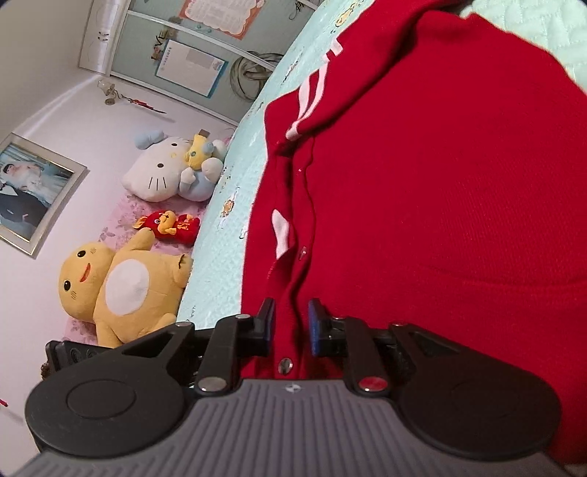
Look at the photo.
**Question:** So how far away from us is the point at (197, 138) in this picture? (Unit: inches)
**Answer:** 55.8 inches

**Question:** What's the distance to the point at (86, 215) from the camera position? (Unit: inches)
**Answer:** 52.2 inches

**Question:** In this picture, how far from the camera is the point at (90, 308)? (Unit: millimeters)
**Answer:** 867 millimeters

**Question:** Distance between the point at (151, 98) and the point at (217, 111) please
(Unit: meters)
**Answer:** 0.683 meters

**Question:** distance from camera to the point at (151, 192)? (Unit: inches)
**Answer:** 52.3 inches

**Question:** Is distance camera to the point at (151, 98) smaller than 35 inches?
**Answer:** No

